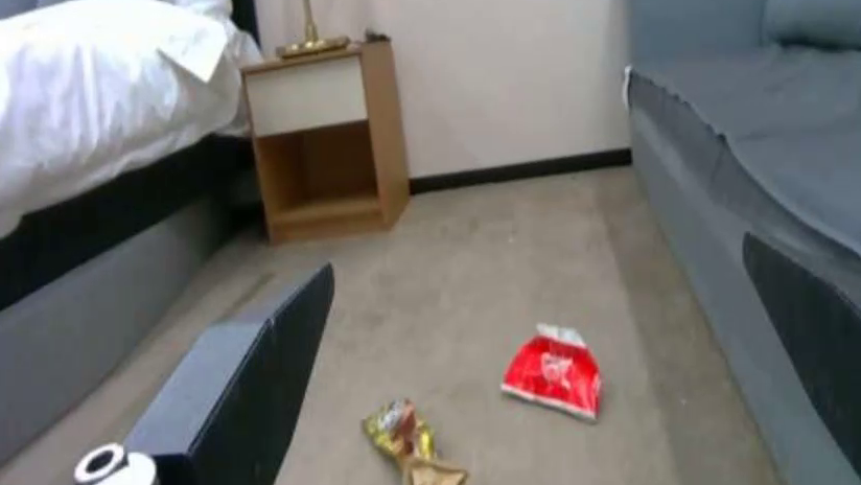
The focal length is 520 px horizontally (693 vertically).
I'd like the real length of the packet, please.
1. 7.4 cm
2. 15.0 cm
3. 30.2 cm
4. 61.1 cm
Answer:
2
